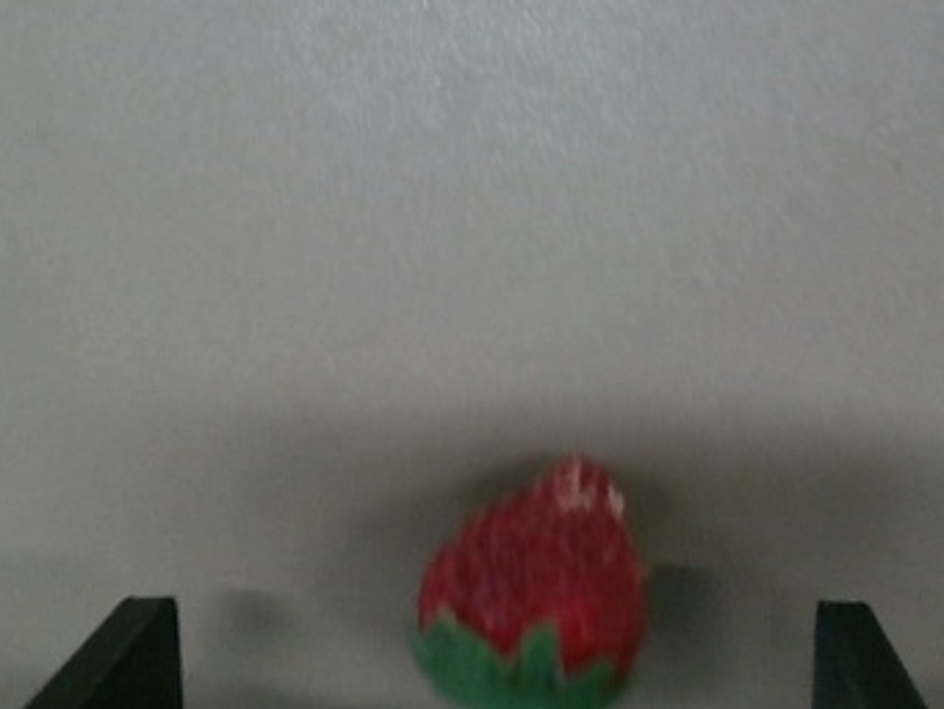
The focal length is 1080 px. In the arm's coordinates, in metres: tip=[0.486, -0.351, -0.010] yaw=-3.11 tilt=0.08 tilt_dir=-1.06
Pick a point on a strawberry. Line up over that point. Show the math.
Strawberry: pixel (532, 602)
Spot straight below the gripper: (500, 625)
Offset right in the image ≈ 0.006 m
Offset up in the image ≈ 0.014 m
Image right, in the arm's axes = (cos(yaw), sin(yaw)) = (cos(-3.11), sin(-3.11)) = (-1.000, -0.032)
Image up, in the arm's axes = (-sin(yaw), cos(yaw)) = (0.032, -1.000)
Move = offset right × image right + offset up × image up = 0.006 × (-1.000, -0.032) + 0.014 × (0.032, -1.000) = (-0.006, -0.014) m
Target = tip + move = (0.486, -0.351) + (-0.006, -0.014) = (0.480, -0.365) m
Length of the move = √((-0.006)² + (-0.014)²) = 0.015 m
Lined up already (within 0.02 m)? 0.015 < 0.02, so yes
